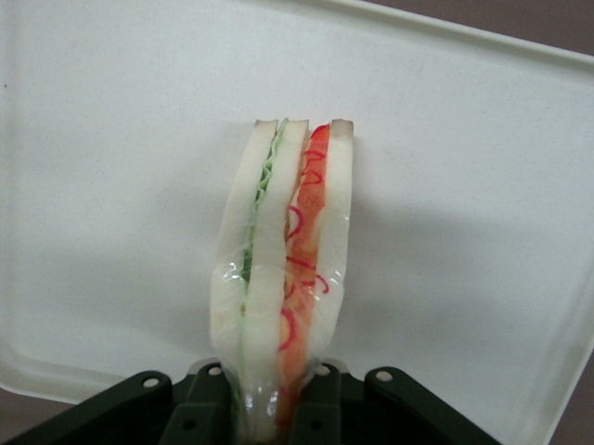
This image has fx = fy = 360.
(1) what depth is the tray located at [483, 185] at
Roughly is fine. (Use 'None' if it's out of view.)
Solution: Roughly 209 mm from the viewpoint.
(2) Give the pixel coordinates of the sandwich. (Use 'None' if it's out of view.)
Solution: [283, 269]
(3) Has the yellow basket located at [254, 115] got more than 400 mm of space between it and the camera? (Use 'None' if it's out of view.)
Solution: None
